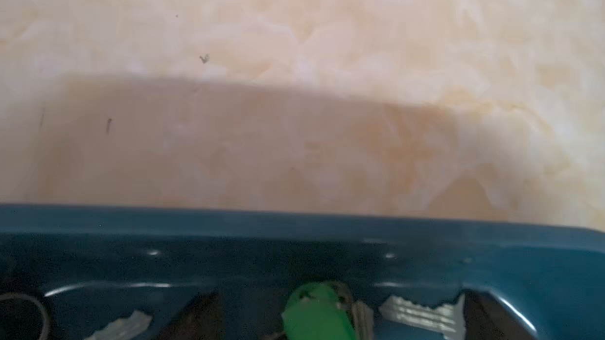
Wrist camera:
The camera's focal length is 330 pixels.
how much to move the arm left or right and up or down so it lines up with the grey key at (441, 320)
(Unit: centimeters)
4.2 cm to the right, 4.2 cm down
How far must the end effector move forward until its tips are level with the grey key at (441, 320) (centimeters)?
About 2.6 cm
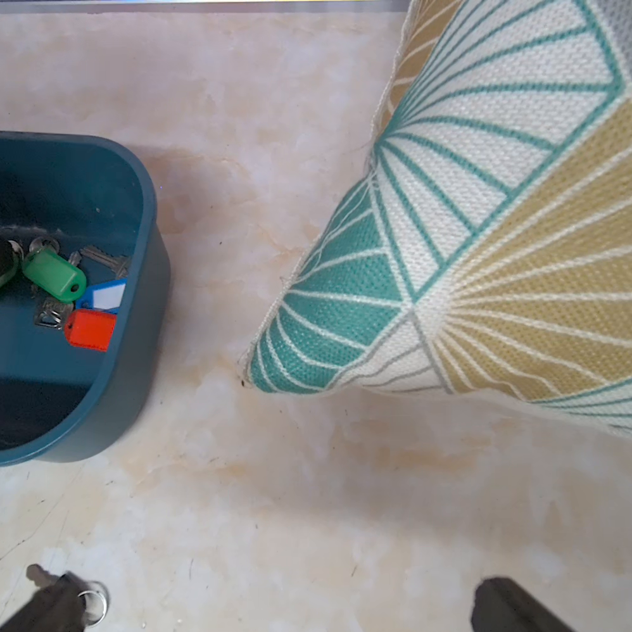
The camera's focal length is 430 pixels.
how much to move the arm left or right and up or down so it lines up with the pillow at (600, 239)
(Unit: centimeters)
9.2 cm to the right, 6.6 cm up
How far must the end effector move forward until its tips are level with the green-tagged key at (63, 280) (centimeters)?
About 20.3 cm
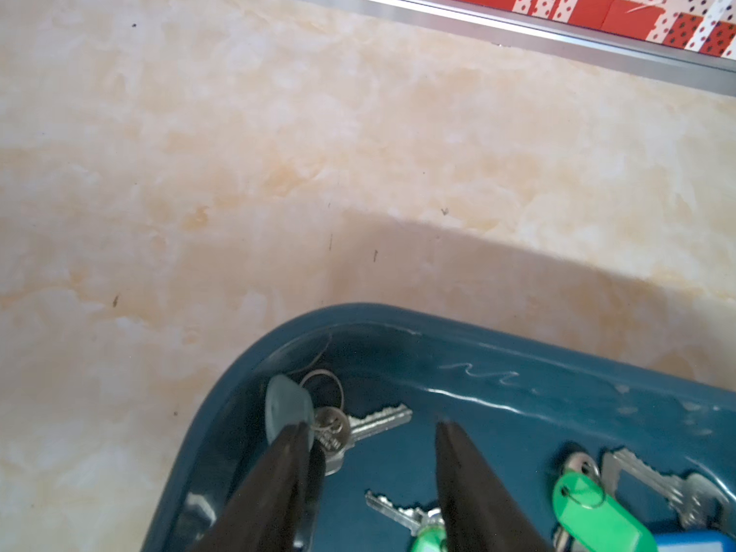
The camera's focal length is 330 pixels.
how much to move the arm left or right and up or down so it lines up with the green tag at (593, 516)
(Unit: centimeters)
9.3 cm to the right, 6.4 cm down
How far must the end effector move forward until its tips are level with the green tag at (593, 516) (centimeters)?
About 1.3 cm
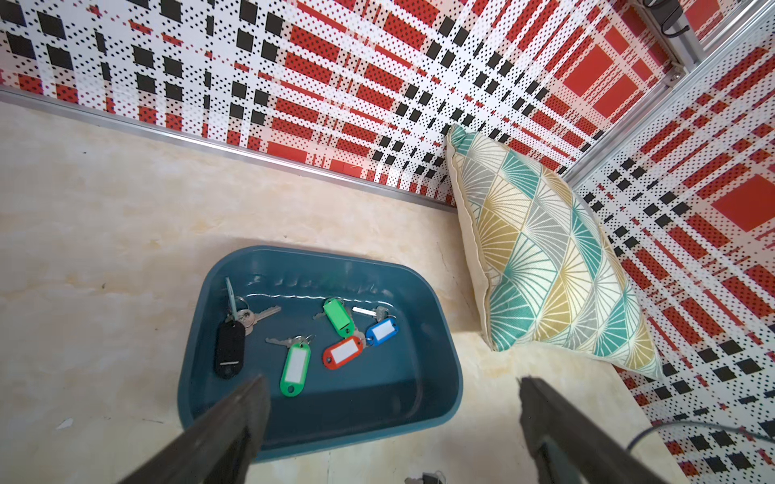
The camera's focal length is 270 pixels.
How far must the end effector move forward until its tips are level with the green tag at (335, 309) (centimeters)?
About 19.2 cm
